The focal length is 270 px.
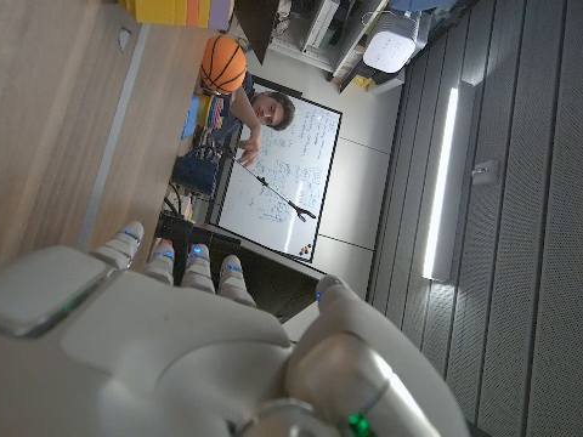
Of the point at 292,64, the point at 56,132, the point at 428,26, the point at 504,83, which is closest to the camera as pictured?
the point at 56,132

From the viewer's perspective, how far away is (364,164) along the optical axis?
2.65 m

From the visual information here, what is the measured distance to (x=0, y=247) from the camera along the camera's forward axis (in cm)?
12.7

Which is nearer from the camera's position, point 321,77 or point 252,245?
point 252,245

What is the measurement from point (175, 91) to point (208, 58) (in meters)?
0.26

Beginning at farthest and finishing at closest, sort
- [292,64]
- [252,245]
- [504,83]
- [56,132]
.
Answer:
[292,64] > [504,83] > [252,245] > [56,132]

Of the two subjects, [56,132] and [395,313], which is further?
[395,313]

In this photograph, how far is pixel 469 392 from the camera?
1.52m

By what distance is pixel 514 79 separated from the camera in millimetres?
1756

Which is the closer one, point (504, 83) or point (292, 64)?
point (504, 83)

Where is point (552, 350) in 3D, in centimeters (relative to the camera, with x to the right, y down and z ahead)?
(107.2, 51.3, 127.6)

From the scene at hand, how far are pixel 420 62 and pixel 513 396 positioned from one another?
2442mm

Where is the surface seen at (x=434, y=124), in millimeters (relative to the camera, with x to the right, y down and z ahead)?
(1088, -675, 2293)

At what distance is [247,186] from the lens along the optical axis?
2056 millimetres

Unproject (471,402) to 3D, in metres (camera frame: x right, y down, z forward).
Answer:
(0.908, 0.877, 1.502)

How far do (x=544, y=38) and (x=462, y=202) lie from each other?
0.86 metres

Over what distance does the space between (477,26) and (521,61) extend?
1.864ft

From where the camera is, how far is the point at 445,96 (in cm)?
224.6

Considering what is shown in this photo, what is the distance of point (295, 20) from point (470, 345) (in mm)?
2427

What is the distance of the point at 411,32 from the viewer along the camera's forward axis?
75.94 inches

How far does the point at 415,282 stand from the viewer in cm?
206.1

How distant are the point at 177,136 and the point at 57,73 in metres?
0.35

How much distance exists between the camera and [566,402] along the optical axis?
1193 mm
